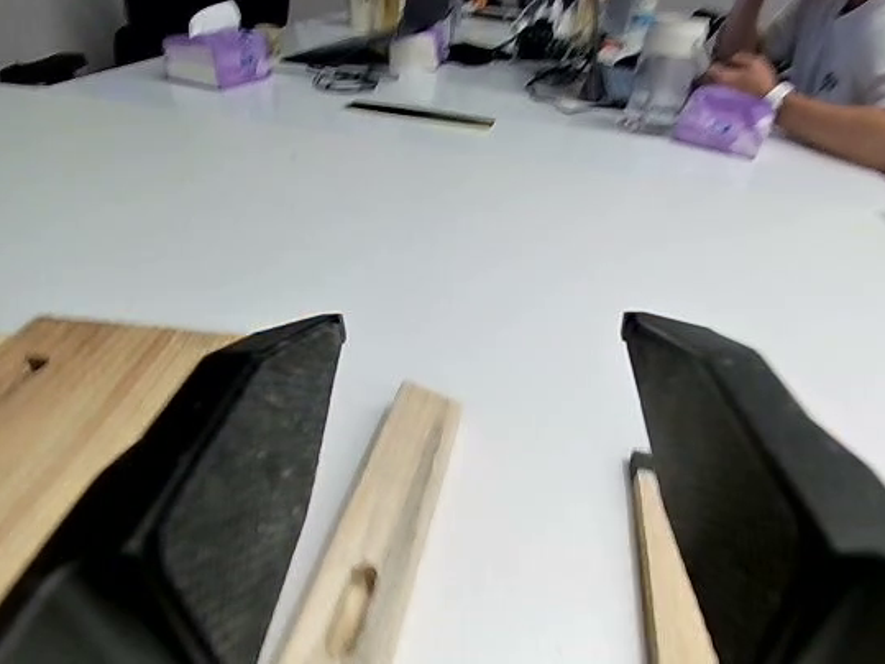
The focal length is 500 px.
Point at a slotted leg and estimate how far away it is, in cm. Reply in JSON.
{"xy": [376, 533], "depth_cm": 18.2}
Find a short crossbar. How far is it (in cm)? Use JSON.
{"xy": [664, 567], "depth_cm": 19.3}
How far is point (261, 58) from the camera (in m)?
0.753
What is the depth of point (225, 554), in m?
0.060
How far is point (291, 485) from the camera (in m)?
0.077
